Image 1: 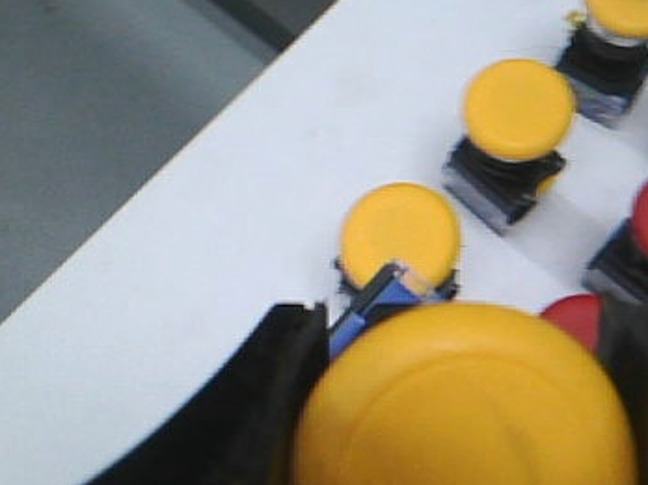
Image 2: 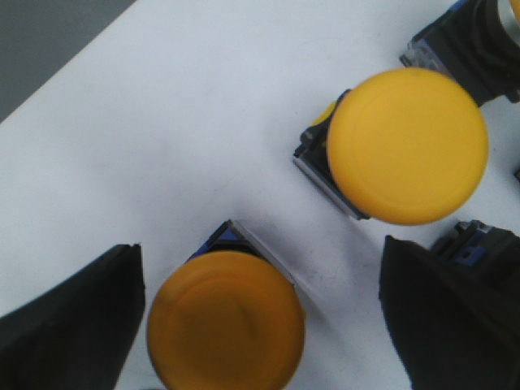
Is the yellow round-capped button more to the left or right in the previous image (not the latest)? right
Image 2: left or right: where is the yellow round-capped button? right
